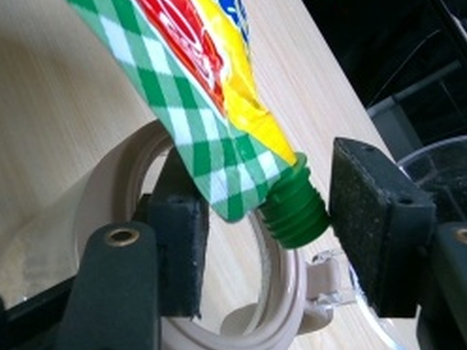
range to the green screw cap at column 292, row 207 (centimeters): 9
